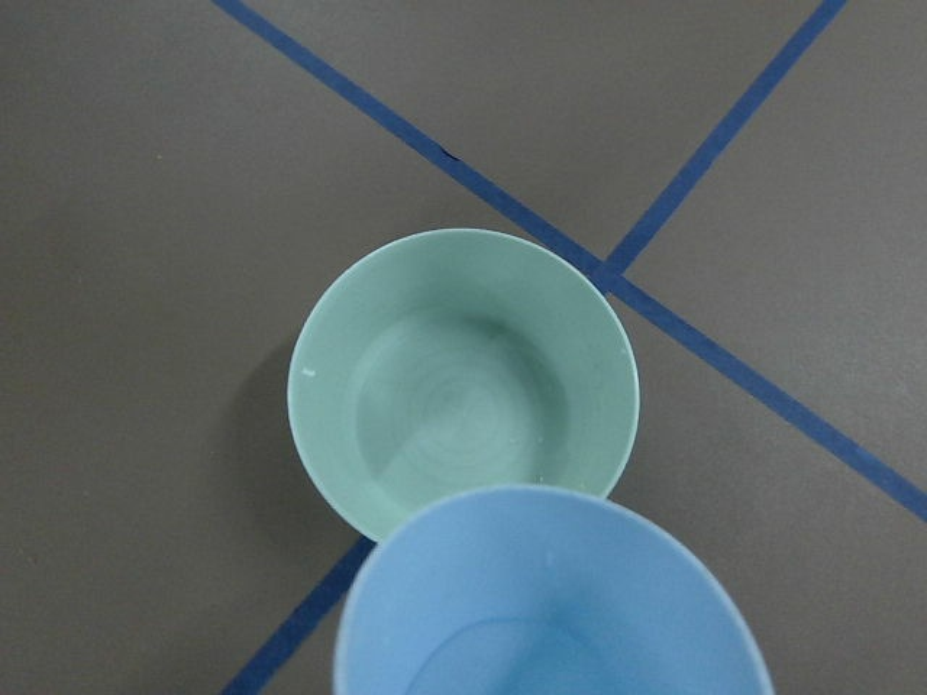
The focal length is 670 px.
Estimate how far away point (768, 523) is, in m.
0.261
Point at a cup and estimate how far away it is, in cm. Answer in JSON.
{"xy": [461, 362], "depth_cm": 28.1}
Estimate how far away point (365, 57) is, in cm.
35.2
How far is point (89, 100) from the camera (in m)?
0.340
